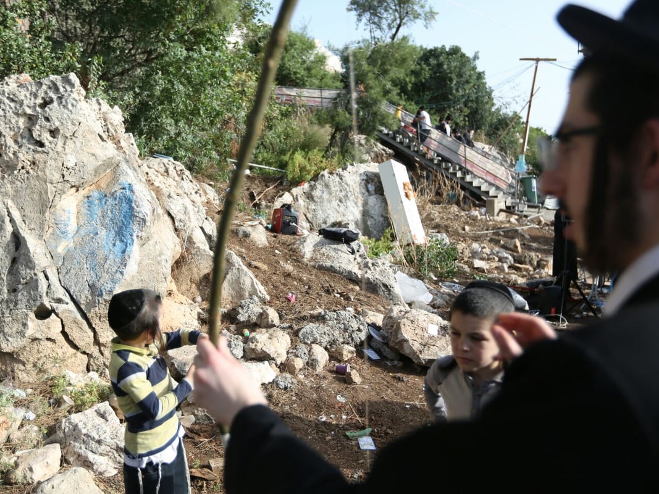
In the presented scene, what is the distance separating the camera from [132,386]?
277 cm

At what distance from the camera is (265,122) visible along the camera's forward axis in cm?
1495

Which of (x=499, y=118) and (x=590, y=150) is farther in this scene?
(x=499, y=118)

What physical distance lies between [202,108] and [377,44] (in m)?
11.3

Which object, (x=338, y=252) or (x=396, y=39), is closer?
(x=338, y=252)

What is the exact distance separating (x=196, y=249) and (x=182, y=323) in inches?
43.5

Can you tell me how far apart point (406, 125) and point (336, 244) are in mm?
12114

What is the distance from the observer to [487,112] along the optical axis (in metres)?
28.5

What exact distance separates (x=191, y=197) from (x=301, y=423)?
4.28 meters

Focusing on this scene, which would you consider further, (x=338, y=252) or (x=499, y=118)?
(x=499, y=118)

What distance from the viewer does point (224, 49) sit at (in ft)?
34.3

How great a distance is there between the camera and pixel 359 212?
42.5ft

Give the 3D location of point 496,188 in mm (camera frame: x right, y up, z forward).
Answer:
(5620, 1961, 20258)

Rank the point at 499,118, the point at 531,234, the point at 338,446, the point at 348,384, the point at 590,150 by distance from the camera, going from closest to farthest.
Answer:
the point at 590,150 < the point at 338,446 < the point at 348,384 < the point at 531,234 < the point at 499,118

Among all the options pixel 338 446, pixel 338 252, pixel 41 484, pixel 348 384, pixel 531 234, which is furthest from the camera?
pixel 531 234

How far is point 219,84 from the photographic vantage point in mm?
10058

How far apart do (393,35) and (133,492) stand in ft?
76.9

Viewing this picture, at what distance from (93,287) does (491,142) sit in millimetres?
25675

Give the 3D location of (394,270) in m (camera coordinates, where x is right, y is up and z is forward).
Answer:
(1.01, -0.37, 9.30)

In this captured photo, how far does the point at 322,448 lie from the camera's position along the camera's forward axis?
4.79 meters

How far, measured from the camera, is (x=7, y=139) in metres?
5.18

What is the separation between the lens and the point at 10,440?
166 inches

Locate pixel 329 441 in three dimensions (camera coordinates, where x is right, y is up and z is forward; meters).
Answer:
(0.00, -1.59, 4.90)
